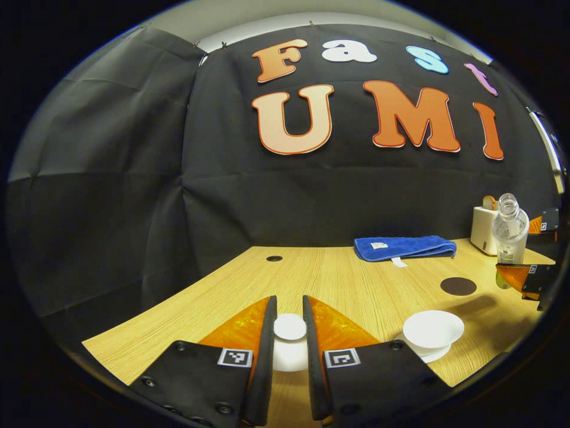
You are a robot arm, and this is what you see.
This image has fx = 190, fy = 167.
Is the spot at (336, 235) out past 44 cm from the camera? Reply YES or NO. YES
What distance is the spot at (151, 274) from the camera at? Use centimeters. 54.3 cm
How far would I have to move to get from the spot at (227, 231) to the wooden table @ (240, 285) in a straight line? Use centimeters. 40.0 cm
